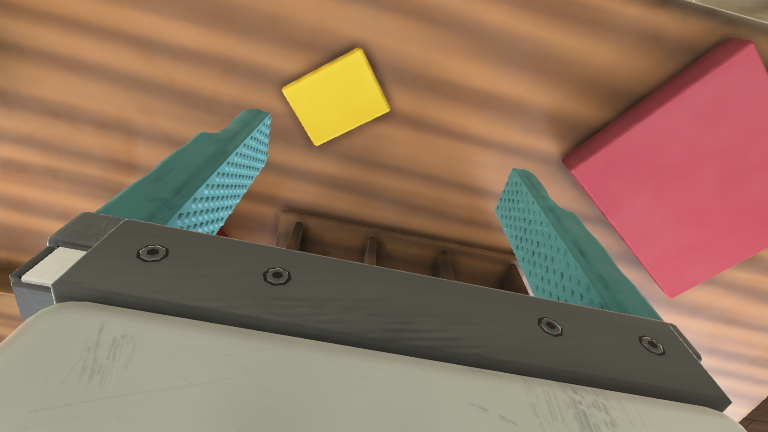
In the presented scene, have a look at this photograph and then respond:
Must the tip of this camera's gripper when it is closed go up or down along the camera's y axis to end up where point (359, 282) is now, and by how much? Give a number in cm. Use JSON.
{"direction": "down", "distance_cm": 3.6}

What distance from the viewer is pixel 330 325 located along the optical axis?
62 mm

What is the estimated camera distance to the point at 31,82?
0.872 ft

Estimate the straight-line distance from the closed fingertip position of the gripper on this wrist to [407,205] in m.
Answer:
0.13

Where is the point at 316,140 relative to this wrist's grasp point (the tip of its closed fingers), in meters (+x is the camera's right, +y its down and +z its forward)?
(-0.050, -0.029, 0.095)

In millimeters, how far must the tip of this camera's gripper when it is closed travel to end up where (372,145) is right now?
106

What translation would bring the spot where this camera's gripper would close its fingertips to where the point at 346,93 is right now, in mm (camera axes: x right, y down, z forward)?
(-27, -57, 79)

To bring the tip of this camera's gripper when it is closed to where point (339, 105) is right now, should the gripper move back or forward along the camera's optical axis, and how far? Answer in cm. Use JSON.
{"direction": "forward", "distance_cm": 8.2}

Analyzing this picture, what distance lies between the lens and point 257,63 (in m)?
0.26

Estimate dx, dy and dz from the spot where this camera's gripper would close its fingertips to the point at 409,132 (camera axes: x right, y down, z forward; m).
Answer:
(0.015, -0.035, 0.097)

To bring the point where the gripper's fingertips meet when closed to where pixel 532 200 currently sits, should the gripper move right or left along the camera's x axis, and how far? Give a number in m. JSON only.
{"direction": "right", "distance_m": 0.056}

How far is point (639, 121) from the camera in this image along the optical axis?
0.839 feet

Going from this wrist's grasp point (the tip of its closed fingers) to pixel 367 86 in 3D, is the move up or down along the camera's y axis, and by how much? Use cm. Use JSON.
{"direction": "up", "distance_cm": 6.1}

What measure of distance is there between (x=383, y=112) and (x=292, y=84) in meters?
0.06

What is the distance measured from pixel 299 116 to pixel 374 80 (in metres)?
0.06

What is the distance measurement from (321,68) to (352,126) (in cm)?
4.2

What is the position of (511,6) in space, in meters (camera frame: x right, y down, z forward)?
(0.077, -0.127, 0.241)

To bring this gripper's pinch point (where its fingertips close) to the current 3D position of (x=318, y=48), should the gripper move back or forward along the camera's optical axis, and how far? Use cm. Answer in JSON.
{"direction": "forward", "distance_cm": 7.0}

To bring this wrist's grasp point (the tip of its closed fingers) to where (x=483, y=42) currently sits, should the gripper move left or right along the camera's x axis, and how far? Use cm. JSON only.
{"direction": "right", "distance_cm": 6.0}

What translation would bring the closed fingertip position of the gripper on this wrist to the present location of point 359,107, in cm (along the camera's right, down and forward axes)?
(-1.9, -4.9, 8.3)
